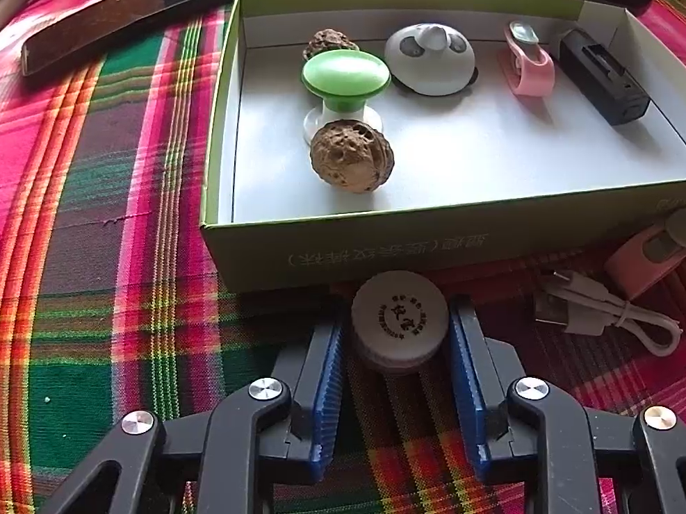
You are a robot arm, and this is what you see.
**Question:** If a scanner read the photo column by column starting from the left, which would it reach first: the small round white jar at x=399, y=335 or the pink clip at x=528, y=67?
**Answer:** the small round white jar

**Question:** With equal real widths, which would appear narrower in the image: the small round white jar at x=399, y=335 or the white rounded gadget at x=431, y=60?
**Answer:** the white rounded gadget

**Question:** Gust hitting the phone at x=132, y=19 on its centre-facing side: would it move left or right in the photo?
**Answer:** left

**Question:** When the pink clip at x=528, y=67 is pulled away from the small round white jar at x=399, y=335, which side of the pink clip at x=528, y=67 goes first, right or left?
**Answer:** right

